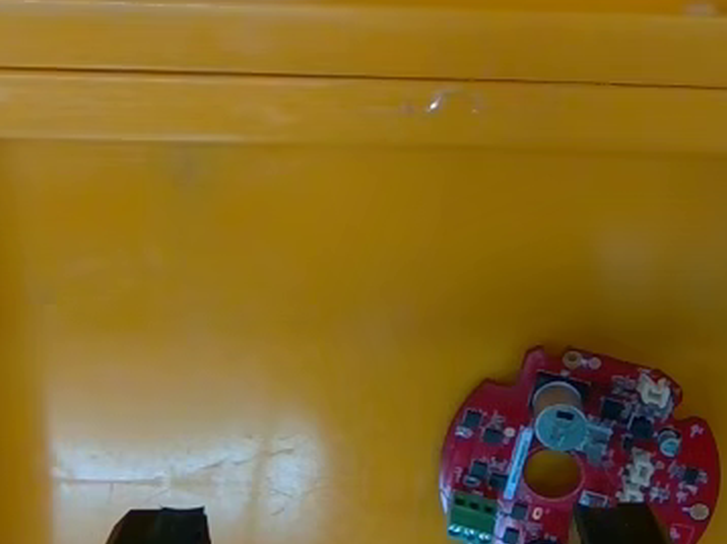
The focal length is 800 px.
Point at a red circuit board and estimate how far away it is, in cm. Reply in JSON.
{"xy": [632, 439], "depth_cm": 25.7}
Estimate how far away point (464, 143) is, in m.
0.174
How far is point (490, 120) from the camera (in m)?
0.173
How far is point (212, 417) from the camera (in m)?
0.265
